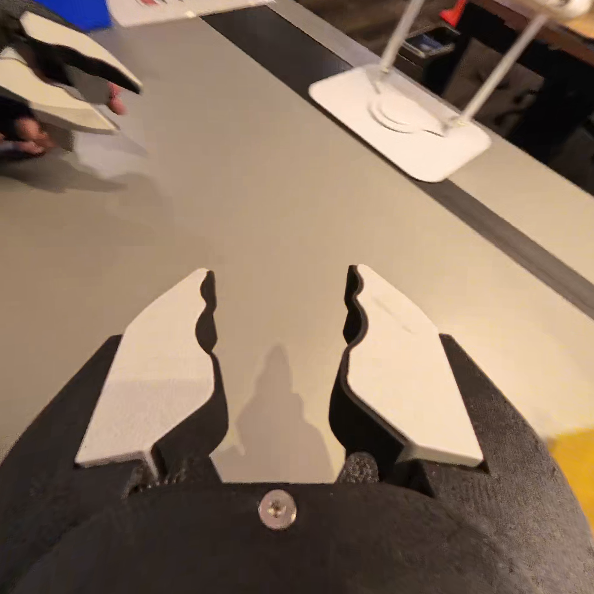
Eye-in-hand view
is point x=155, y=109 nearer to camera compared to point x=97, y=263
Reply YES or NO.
NO

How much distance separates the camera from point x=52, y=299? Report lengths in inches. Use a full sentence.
From the look of it, point x=52, y=299 is 10.1 inches from the camera.

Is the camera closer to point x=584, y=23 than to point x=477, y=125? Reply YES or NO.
YES

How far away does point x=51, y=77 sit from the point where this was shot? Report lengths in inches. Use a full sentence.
Seen from the camera, point x=51, y=77 lies at a depth of 10.8 inches.

